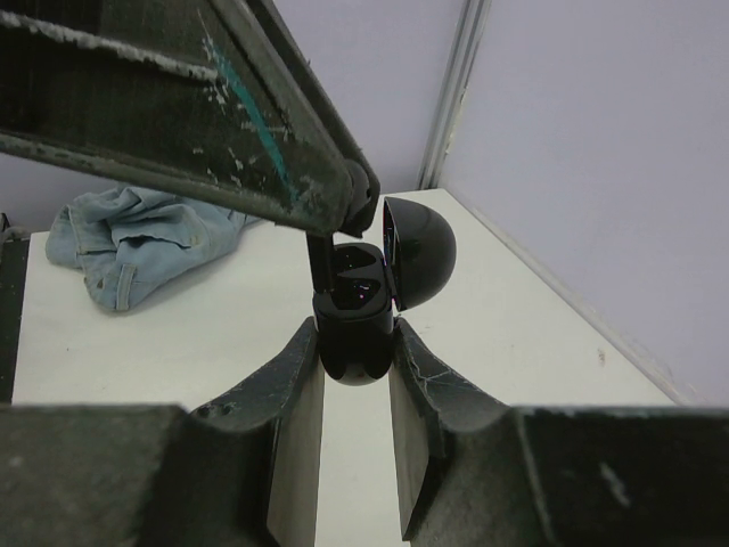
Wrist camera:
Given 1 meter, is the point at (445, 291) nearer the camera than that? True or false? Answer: True
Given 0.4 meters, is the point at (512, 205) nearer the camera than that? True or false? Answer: False
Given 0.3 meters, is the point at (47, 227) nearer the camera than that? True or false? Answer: False
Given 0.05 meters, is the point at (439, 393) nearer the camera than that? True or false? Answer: False
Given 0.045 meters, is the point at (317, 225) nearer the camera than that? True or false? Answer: False
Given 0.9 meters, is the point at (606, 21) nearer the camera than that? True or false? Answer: True
